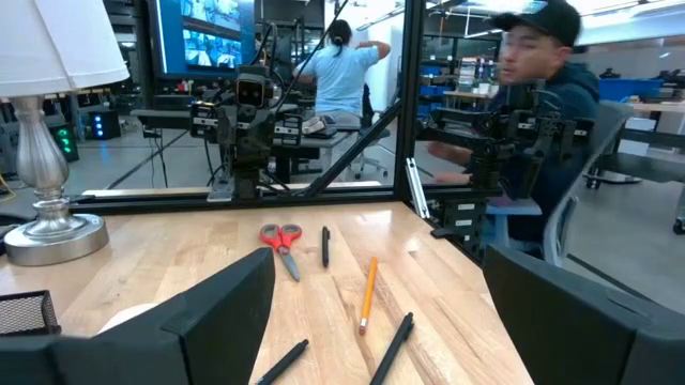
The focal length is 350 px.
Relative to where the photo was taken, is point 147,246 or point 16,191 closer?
point 147,246

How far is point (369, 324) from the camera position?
404 millimetres

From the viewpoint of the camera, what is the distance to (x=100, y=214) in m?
0.682

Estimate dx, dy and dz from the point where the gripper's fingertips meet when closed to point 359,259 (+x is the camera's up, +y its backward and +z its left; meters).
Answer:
(-0.082, -0.444, -0.012)

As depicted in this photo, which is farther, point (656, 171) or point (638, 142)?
point (638, 142)

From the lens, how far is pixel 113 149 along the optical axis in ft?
15.737

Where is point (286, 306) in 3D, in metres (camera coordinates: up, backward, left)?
(-0.138, -0.432, 0.074)

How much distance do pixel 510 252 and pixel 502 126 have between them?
0.795 meters

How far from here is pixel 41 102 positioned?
0.488 metres

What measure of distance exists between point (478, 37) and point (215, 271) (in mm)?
5616

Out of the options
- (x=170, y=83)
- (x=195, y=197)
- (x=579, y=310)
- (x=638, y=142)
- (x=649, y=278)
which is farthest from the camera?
(x=638, y=142)

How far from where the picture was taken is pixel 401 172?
31.85 inches

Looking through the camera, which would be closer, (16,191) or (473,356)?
(473,356)

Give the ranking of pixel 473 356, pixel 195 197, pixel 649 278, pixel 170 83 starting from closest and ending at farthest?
1. pixel 473 356
2. pixel 195 197
3. pixel 170 83
4. pixel 649 278

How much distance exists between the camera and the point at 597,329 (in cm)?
6.4

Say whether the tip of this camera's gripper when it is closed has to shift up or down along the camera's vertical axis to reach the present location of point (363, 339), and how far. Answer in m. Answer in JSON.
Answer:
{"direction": "down", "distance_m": 0.139}

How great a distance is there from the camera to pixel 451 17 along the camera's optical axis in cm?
505.3

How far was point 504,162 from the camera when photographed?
0.864m

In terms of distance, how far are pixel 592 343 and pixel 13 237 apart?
27.39 inches

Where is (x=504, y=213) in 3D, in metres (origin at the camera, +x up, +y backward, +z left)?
(-0.045, -0.889, -0.410)

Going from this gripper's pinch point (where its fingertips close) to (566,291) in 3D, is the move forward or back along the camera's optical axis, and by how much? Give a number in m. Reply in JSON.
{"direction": "back", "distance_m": 0.038}

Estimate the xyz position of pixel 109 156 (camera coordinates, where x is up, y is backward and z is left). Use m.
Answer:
(0.497, -4.332, 2.972)

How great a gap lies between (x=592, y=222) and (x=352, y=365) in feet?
10.594

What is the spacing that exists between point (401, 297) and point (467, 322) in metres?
0.085

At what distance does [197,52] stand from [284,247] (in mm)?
1104

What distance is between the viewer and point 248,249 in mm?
569

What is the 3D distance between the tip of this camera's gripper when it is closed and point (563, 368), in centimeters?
5.5
